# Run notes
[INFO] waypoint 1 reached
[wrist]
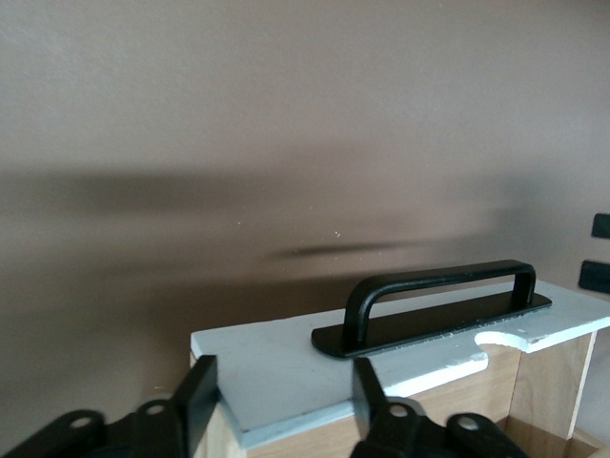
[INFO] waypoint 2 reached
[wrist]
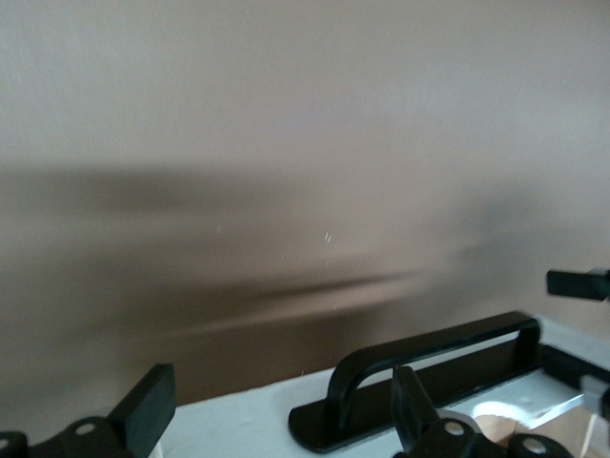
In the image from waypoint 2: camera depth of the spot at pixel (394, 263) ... 38.5 cm
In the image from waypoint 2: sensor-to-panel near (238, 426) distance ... 22.2 cm
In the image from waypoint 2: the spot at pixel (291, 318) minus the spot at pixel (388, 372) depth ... 7.1 cm
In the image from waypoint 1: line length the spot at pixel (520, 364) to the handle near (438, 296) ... 15.8 cm
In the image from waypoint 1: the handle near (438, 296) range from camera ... 26.2 cm
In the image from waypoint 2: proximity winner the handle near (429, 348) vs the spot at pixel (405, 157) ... the handle near (429, 348)
